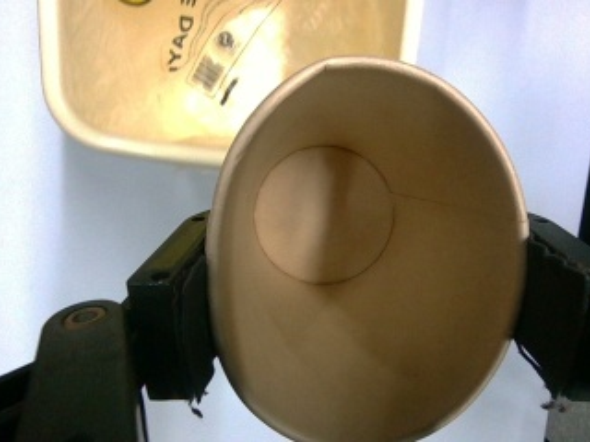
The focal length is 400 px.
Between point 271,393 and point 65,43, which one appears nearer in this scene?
point 271,393

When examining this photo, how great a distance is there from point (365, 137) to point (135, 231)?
0.265 m

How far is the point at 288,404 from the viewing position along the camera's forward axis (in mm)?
85

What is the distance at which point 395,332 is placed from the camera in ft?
0.352

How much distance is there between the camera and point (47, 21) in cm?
16.9

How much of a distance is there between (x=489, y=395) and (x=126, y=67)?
1.259 feet

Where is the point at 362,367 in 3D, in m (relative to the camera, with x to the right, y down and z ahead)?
(0.017, 0.037, 0.099)

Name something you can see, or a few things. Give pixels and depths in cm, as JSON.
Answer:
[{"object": "bin", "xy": [212, 78], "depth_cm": 28.5}, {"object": "cup", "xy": [369, 249], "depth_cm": 14.7}]

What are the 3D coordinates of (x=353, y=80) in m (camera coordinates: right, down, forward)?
(0.012, -0.028, 0.078)

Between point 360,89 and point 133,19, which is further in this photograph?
point 133,19

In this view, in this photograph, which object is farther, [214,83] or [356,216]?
[214,83]

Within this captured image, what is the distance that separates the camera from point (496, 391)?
0.349 m

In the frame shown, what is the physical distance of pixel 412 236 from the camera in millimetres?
127

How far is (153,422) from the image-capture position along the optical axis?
349 mm

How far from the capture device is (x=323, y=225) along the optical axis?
147 millimetres

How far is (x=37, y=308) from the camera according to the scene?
339 millimetres

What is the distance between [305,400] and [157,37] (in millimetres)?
233

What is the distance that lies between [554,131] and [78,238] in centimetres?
40.3
